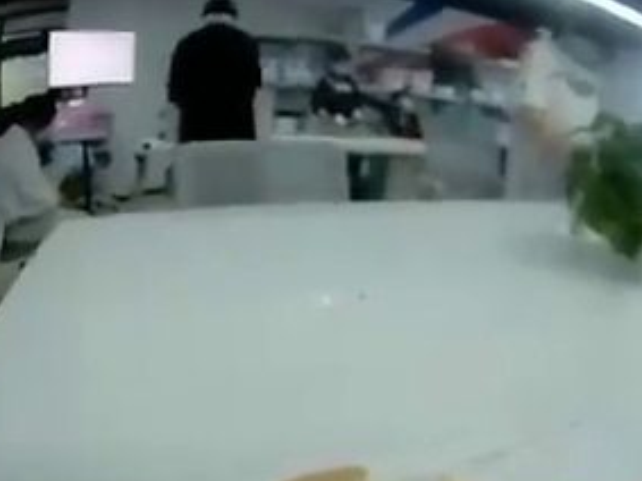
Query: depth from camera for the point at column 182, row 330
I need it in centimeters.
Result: 52.5 cm from the camera.
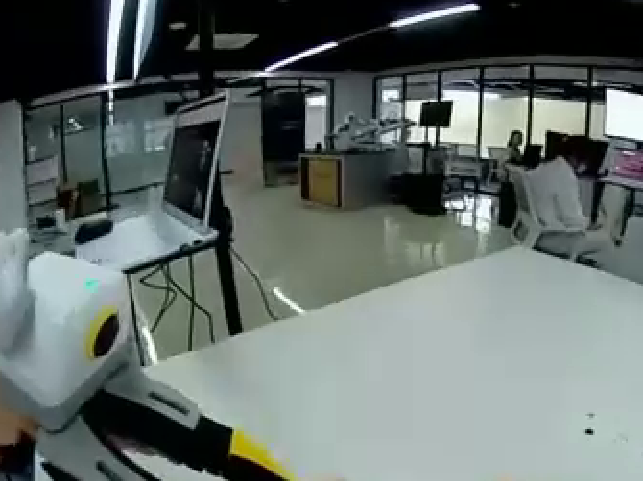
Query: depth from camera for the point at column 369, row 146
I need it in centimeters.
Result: 516.2 cm from the camera.
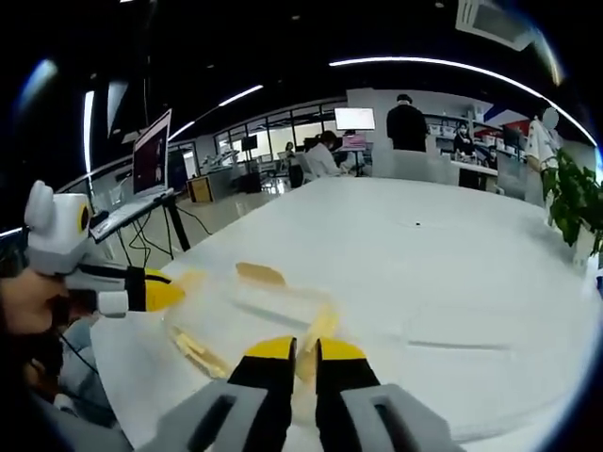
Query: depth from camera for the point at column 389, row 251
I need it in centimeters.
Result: 32.4 cm from the camera.
